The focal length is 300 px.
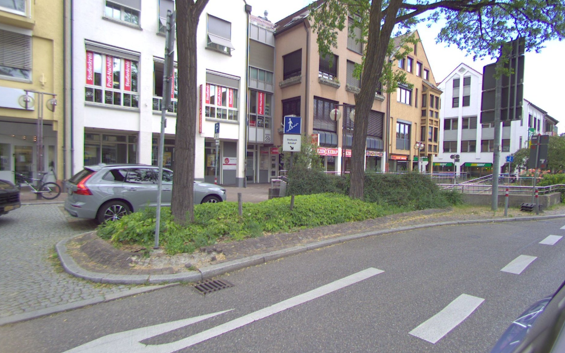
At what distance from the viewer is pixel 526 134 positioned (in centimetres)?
3986

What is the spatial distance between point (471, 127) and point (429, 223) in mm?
43780

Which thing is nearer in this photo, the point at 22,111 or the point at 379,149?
the point at 22,111

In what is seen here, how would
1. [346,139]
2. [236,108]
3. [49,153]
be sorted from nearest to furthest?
[346,139]
[49,153]
[236,108]

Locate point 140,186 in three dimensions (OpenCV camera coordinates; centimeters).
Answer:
(-393, 26, 833)

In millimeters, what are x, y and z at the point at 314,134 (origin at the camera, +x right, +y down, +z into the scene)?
(2180, -2766, 20702)

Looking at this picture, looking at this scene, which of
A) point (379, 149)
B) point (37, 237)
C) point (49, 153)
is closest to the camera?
point (37, 237)

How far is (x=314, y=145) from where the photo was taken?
56.5 ft

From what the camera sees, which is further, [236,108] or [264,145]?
[264,145]

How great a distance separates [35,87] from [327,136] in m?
17.0

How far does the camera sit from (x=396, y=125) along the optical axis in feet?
93.1

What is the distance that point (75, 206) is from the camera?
7479mm

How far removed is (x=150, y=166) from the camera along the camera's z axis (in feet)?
28.6

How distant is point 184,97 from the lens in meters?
6.27

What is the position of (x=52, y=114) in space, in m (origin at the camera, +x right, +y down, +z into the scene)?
(-10.43, -2.72, 13.63)

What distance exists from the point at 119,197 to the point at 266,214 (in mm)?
3998

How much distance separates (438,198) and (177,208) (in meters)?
9.64

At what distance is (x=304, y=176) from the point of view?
41.0 ft

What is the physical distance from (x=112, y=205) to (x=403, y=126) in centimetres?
2987

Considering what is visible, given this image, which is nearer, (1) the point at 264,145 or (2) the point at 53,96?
(2) the point at 53,96

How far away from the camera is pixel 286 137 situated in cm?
1313

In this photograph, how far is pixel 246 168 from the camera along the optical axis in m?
20.5

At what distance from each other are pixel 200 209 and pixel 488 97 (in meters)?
12.1
